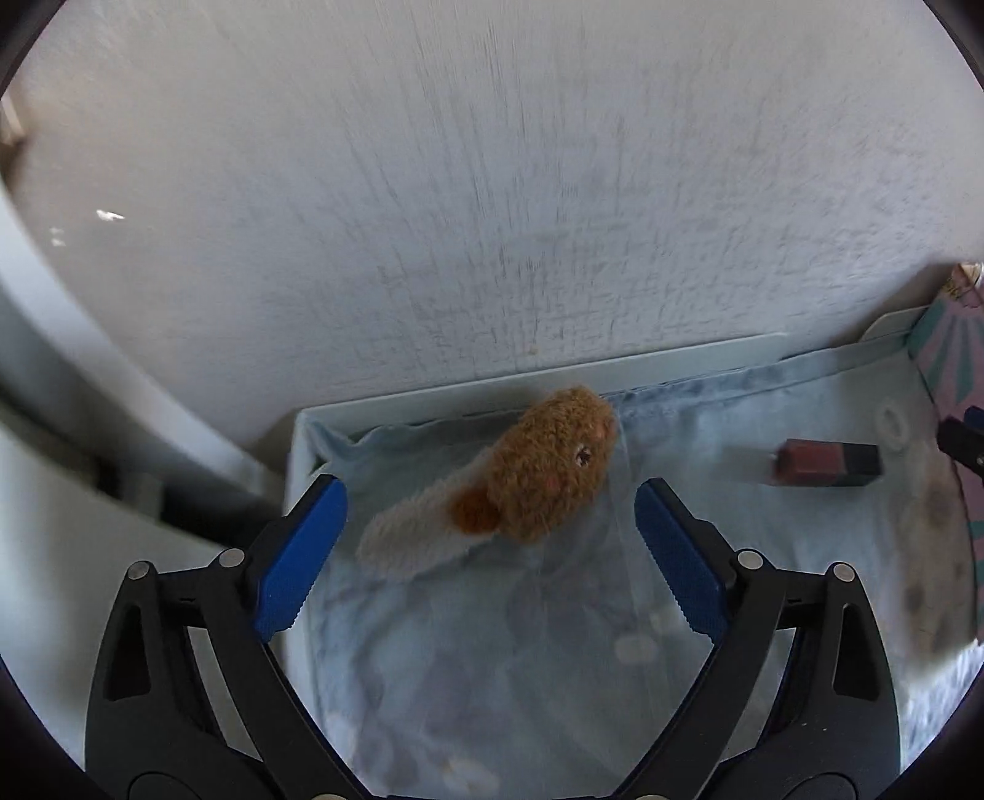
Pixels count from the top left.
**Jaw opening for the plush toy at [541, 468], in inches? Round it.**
2 inches

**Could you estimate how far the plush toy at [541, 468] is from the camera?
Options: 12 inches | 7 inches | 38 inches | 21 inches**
7 inches

